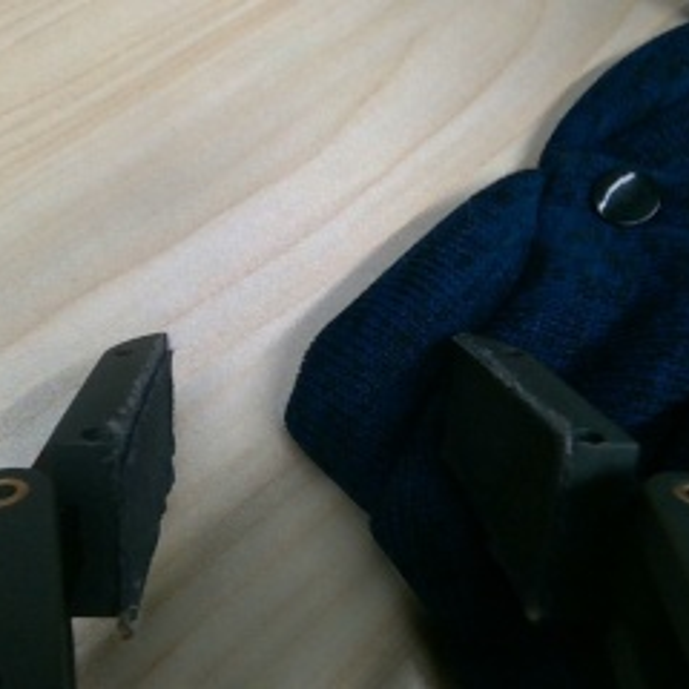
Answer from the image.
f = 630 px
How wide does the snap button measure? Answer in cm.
1.1cm
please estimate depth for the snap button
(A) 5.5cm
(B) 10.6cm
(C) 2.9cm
(B)
